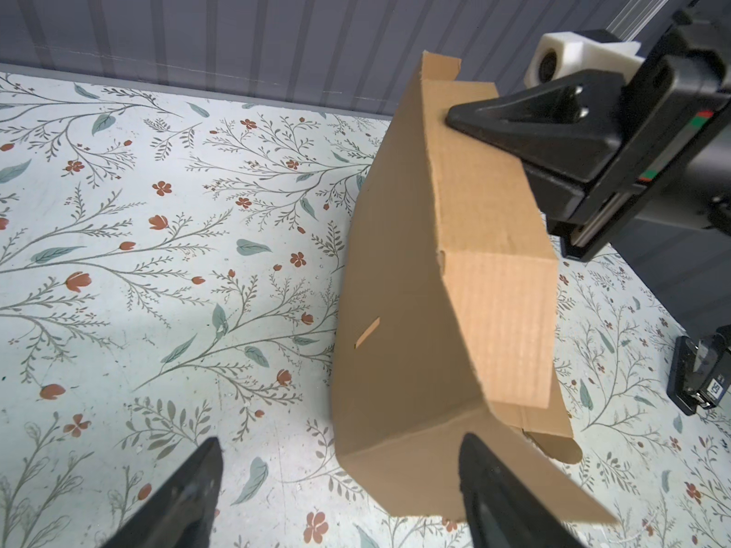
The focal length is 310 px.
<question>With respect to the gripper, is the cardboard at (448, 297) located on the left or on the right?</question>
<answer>The answer is right.</answer>
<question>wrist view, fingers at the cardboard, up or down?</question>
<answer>Up.</answer>
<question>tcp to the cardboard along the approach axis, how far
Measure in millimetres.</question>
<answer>Close to 42 millimetres.</answer>
